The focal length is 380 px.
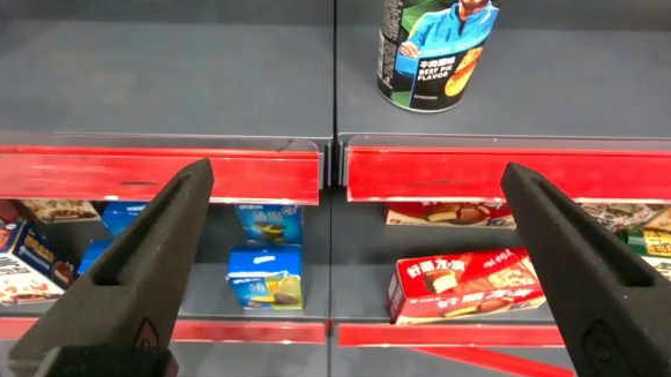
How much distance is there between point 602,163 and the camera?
0.26m

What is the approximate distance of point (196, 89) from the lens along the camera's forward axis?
28.4cm

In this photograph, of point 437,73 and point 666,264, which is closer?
point 437,73

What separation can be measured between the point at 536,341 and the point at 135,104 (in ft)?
2.06

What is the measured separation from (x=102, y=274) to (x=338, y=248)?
1.873 feet

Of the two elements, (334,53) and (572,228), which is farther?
(334,53)

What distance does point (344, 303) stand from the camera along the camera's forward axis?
0.59 meters

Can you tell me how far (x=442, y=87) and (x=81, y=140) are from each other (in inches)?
9.86

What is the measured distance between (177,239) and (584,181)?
0.28 m

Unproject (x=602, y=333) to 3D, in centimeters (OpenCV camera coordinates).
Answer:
(5.5, 3.0, 7.9)

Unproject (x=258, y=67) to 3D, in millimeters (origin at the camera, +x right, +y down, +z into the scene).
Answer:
(-62, -98, 302)

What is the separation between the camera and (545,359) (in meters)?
0.83

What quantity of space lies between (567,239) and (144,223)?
101mm

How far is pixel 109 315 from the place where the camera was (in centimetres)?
7.0

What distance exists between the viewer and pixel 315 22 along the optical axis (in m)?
0.34

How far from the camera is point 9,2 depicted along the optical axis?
346 mm

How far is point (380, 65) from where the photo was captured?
10.71 inches

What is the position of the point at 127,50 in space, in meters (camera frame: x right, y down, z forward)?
(-0.173, -0.116, 0.310)

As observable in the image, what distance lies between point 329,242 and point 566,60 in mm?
436

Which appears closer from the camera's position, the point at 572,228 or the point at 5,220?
the point at 572,228

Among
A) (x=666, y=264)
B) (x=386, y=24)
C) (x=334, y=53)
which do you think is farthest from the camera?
(x=666, y=264)

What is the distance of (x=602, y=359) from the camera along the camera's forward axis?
0.08 m

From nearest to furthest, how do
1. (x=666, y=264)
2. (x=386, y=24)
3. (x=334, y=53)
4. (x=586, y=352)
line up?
1. (x=586, y=352)
2. (x=386, y=24)
3. (x=334, y=53)
4. (x=666, y=264)
